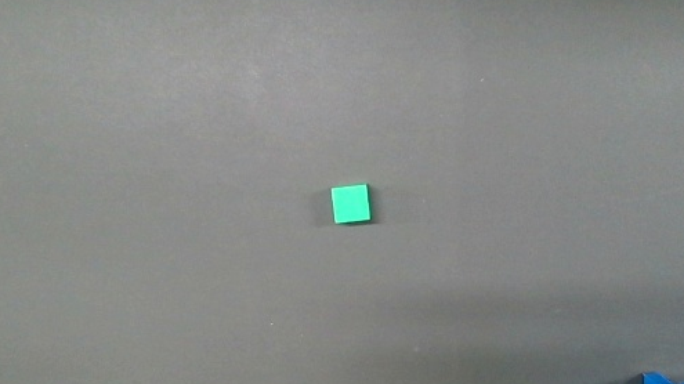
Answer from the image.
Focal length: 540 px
Width across the green cube, please. Round it.
3 centimetres
The green cube — depth? Round it.
54 centimetres
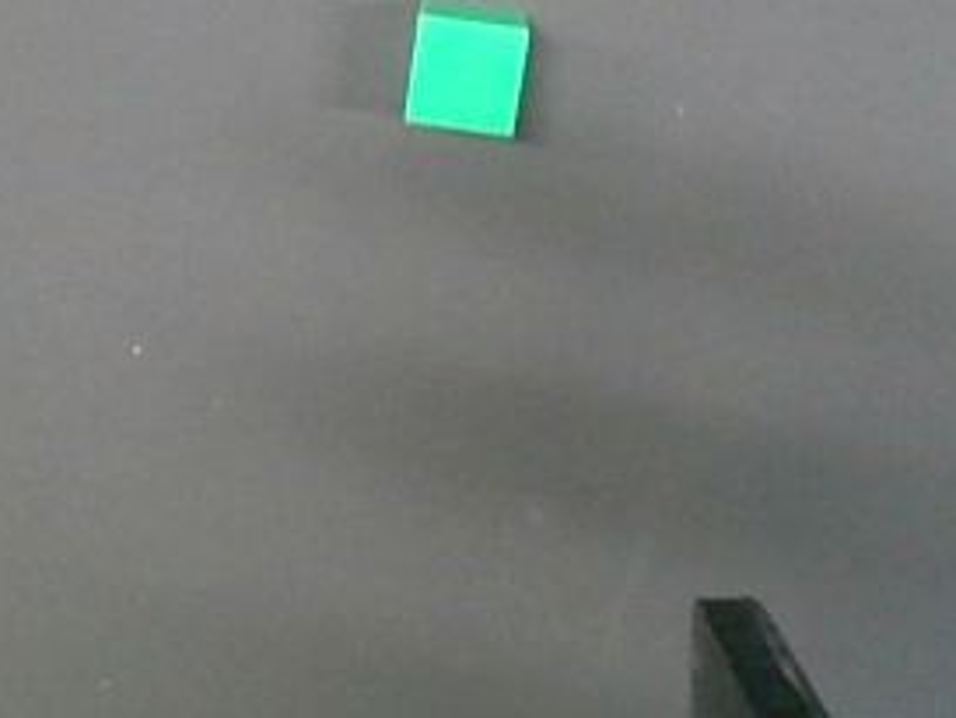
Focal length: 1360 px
The green cube — depth? Round it.
43 centimetres
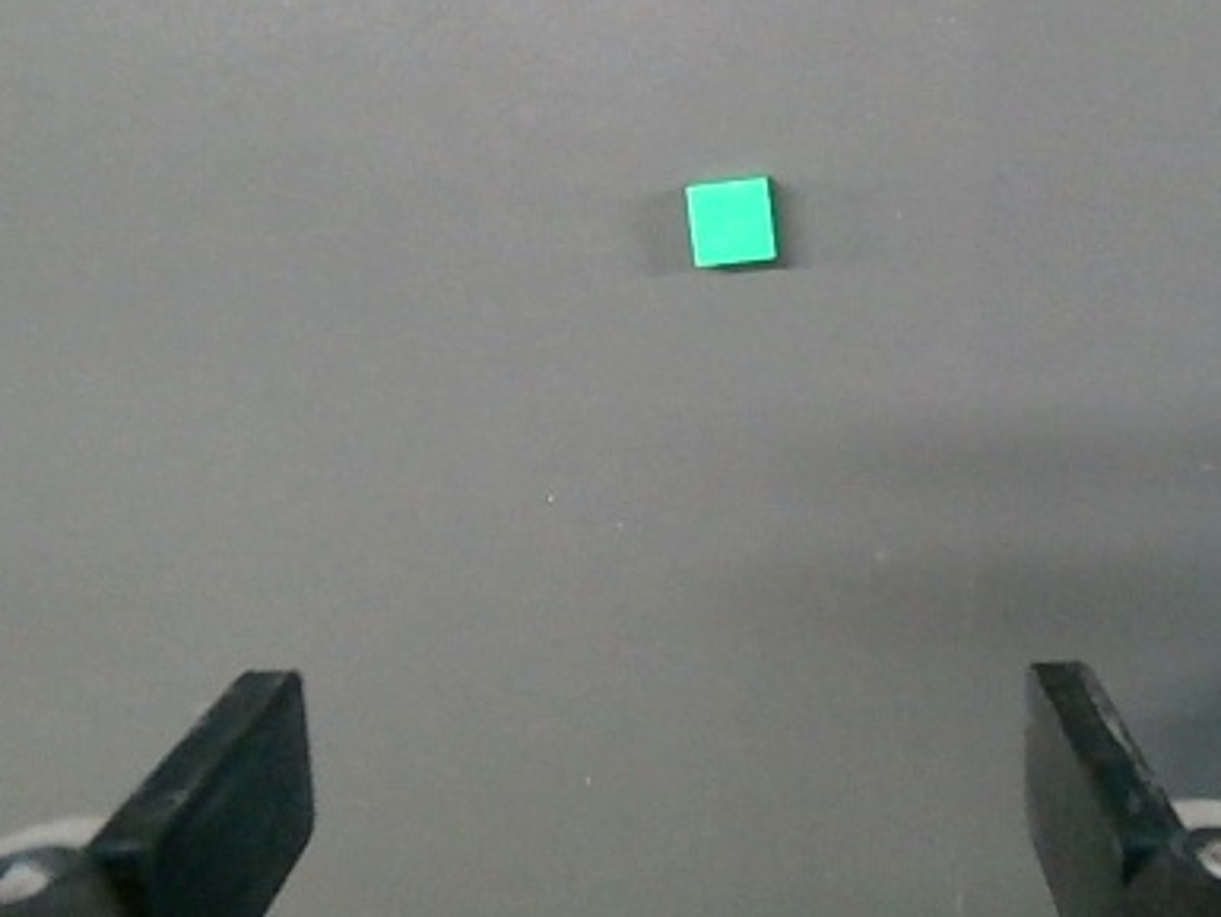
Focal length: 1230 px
The green cube — depth? Round it.
54 centimetres
